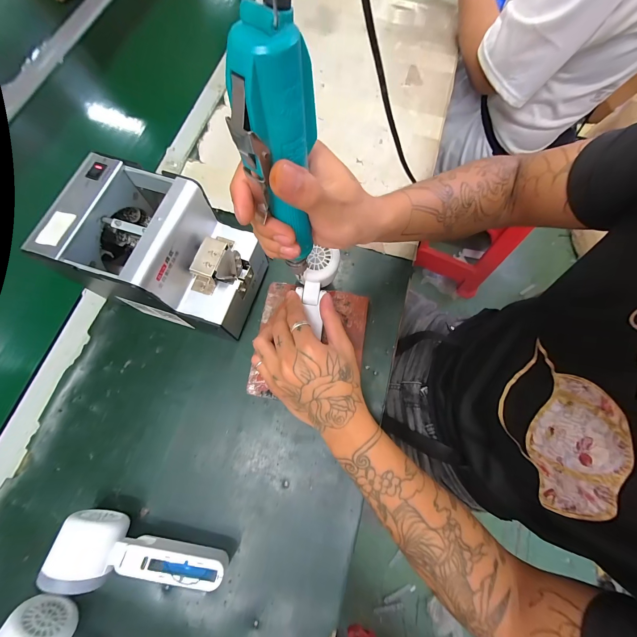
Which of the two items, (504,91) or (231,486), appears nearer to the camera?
(231,486)

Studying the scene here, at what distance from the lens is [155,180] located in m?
0.294

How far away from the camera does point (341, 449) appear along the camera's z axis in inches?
11.12

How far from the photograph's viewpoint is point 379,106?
0.512 meters

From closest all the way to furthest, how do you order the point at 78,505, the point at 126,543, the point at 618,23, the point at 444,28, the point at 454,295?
the point at 126,543
the point at 78,505
the point at 618,23
the point at 444,28
the point at 454,295

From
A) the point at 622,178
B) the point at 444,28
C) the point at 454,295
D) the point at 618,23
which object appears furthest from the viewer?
the point at 454,295

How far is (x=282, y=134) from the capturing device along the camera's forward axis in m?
0.157

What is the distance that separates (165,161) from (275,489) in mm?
525

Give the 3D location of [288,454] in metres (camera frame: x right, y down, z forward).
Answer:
(-0.037, 0.166, 0.341)

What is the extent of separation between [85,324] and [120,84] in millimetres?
815

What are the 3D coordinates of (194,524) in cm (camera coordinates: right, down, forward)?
(-14.2, 23.5, 31.7)

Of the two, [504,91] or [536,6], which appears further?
[504,91]

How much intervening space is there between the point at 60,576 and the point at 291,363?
28.0cm

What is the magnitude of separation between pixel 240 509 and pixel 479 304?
1.331 metres

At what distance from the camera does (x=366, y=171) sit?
1.551 feet

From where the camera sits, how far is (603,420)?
0.220 metres

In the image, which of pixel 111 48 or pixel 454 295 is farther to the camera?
pixel 454 295

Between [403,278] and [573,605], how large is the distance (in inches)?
13.98

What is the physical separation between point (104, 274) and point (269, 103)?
0.216 m

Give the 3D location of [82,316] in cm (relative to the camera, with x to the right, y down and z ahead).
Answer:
(-32.5, -0.3, 38.3)

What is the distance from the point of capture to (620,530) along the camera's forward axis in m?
0.198

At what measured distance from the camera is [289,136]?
0.523 feet

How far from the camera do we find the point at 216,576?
27.1 centimetres
